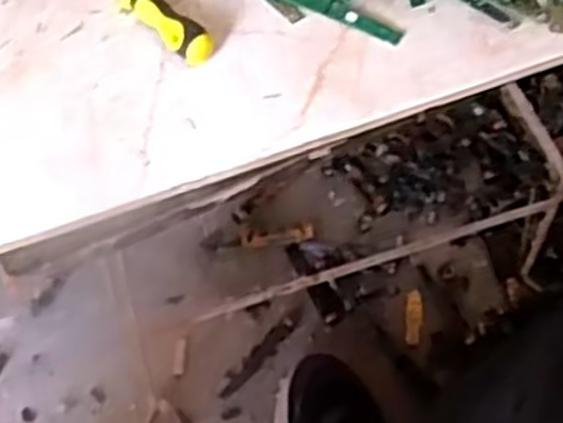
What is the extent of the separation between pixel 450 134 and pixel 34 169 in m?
0.609

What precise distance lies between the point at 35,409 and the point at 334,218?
1.165ft

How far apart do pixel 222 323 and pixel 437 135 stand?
31.5 centimetres

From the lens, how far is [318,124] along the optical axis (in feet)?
1.719

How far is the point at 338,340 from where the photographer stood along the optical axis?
915 millimetres

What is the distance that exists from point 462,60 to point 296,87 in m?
0.098

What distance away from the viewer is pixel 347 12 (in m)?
0.557

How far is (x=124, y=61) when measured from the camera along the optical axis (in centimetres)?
54.3

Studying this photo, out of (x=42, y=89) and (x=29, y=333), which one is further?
(x=29, y=333)

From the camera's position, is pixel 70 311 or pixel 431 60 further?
pixel 70 311

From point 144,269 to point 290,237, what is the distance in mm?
155

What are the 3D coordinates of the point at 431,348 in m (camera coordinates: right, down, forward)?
(0.143, 0.129, 0.904)

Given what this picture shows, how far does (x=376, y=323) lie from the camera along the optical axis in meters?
0.921

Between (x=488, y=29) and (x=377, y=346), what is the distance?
1.399 feet

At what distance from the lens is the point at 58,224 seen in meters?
0.494

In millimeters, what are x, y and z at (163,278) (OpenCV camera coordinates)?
(-122, 67, 945)

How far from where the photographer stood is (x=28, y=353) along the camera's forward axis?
36.08 inches

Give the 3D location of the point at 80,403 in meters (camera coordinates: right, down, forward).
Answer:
(-0.194, 0.183, 0.895)

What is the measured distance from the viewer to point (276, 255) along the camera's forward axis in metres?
0.963

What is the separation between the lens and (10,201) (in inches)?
19.58

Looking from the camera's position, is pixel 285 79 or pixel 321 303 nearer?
pixel 285 79
